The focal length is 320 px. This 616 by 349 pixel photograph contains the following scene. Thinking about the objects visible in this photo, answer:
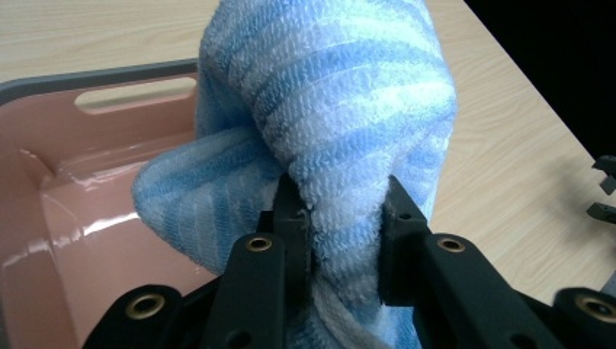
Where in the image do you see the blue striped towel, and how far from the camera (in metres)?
(327, 109), 0.080 metres

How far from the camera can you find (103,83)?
21.1 cm

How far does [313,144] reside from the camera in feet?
0.265

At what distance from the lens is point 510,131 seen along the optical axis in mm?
491

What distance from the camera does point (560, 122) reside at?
1.799 ft

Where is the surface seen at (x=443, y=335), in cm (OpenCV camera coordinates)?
(2.7, 3.1, 6.1)

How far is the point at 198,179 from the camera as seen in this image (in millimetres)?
114

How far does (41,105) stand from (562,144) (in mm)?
679

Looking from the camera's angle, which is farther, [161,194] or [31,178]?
[31,178]

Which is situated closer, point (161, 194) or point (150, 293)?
point (150, 293)

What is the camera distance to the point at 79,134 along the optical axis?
0.787ft

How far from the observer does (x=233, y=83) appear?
9.3 centimetres

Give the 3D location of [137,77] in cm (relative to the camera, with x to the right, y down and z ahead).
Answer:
(-12.0, -6.8, 22.0)

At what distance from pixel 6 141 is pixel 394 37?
24.7cm

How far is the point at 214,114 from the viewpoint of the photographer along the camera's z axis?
124mm

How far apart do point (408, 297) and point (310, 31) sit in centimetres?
7.2

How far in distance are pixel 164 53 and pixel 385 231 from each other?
1.138ft

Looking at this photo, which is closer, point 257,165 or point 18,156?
point 257,165

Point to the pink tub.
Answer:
(66, 211)
